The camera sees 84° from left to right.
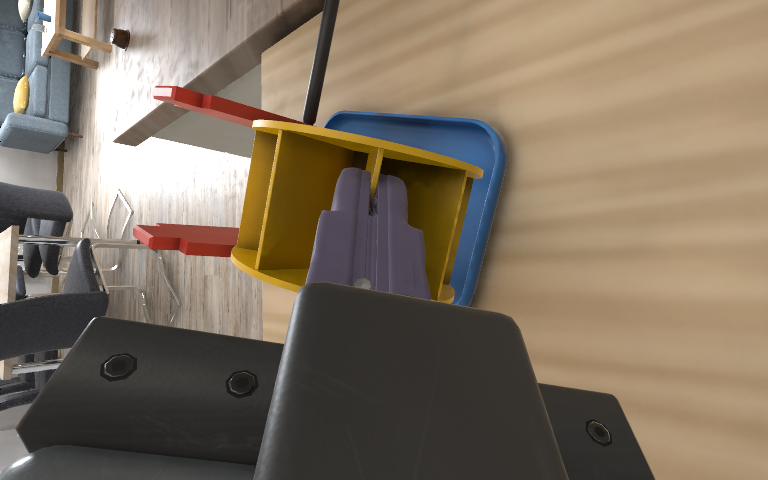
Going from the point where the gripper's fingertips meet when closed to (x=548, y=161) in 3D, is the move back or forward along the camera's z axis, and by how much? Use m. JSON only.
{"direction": "forward", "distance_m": 0.083}

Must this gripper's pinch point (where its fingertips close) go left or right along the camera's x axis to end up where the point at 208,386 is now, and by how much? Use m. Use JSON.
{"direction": "left", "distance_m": 0.020}

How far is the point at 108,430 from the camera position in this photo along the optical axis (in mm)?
56

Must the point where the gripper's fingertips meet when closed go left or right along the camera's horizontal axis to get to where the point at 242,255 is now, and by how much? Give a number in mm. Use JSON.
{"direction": "left", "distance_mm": 51}

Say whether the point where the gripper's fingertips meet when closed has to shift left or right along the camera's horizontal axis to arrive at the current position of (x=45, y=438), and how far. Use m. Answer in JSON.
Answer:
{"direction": "left", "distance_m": 0.037}

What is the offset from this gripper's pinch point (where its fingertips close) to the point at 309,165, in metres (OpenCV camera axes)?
(-0.022, -0.015, 0.004)

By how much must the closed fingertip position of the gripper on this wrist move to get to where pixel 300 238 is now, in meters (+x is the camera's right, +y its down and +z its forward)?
(-0.026, 0.013, 0.009)

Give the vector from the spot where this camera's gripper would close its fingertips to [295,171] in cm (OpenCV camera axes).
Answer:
(-2.6, -1.2, 0.0)

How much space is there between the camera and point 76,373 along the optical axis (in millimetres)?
61

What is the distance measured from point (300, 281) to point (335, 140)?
0.168 ft

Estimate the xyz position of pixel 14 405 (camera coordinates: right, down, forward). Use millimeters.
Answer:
(-2376, 1064, 2741)

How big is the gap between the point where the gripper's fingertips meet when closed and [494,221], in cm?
12.7

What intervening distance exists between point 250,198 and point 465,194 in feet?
0.313

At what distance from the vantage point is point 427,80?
301 mm

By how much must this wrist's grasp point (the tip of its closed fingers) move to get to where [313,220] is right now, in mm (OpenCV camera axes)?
(-22, 6, 12)

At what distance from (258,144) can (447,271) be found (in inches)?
3.99

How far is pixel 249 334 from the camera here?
2.098 metres

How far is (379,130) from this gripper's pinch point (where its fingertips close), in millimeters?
181

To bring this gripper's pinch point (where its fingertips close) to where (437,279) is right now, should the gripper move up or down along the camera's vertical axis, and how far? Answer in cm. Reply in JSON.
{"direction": "down", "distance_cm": 2.9}

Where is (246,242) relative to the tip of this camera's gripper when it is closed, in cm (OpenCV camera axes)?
(-5.4, 1.4, 2.9)
